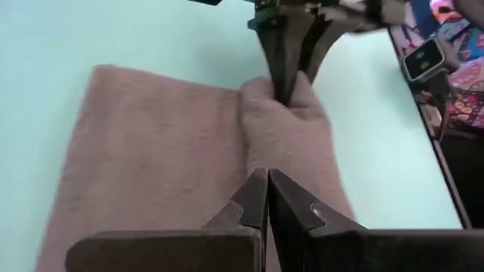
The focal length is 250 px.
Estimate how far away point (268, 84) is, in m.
0.214
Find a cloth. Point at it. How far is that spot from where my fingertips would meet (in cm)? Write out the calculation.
Where the fingertips would meet: pixel (266, 181), depth ≈ 11.0 cm
Cloth: pixel (172, 136), depth ≈ 19.2 cm
Forward = object depth − fingertip depth = 19.2 − 11.0 = 8.2 cm
Right of the fingertips ≈ -6.7 cm
Down from the fingertips ≈ -2.1 cm
Distance = √(forward² + right² + down²) = √(8.2² + (-6.7)² + (-2.1)²) = 10.8 cm
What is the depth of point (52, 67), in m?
0.190
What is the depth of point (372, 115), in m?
0.280
